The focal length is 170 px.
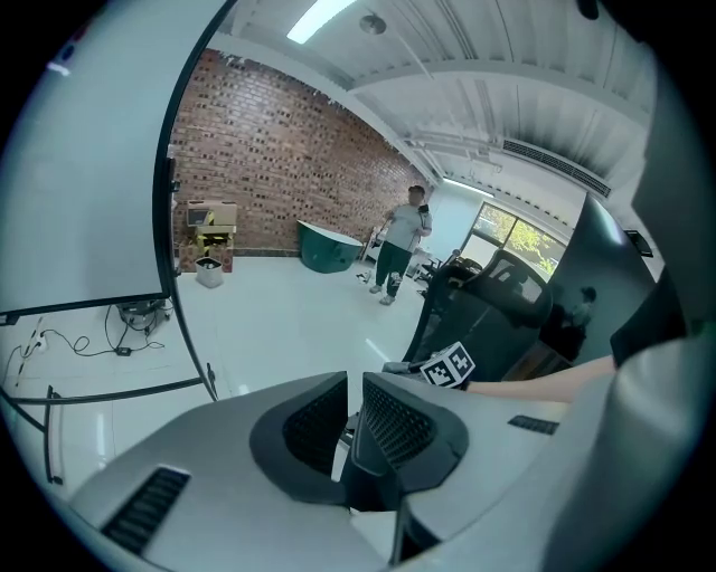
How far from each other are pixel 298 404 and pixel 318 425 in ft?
0.073

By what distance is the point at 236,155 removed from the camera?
145.0 centimetres

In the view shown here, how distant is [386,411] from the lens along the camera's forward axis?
0.077 metres

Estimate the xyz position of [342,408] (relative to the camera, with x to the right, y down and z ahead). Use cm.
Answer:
(-1.0, 8.3, 9.5)

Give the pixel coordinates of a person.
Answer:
(402,245)

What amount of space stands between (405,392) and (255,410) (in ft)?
0.228

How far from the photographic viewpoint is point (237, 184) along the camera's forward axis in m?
1.624

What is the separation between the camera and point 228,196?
1.614 m

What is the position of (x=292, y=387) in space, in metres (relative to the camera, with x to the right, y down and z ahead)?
(-0.036, 0.057, 0.080)

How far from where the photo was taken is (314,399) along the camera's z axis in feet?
0.229

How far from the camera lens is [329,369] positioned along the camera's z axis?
4.549 ft

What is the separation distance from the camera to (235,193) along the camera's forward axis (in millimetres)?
1655

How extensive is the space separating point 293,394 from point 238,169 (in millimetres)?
2469

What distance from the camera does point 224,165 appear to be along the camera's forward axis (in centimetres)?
141.6

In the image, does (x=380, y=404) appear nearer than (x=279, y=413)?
No

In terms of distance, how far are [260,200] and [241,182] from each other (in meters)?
0.332
